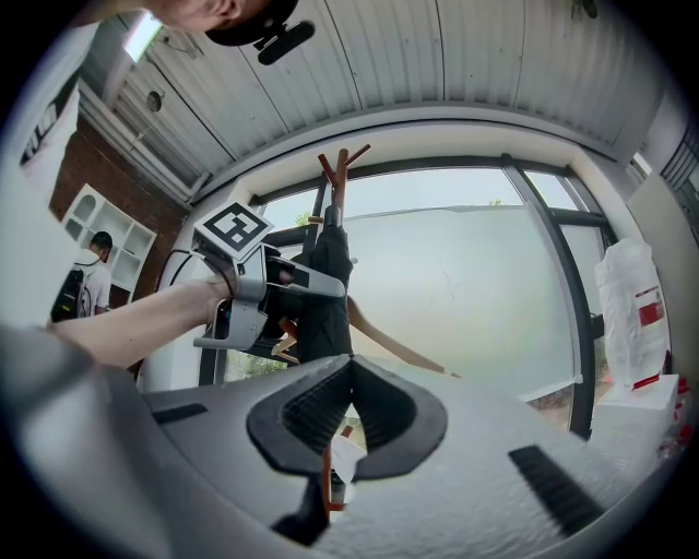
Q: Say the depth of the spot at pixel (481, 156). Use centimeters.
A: Close to 107.5 cm.
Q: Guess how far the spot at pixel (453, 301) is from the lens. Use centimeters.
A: Looks like 79.6 cm.
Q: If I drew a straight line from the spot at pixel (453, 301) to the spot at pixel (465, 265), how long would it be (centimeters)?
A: Approximately 23.0 cm.
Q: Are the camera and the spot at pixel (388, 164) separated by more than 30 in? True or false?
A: True.
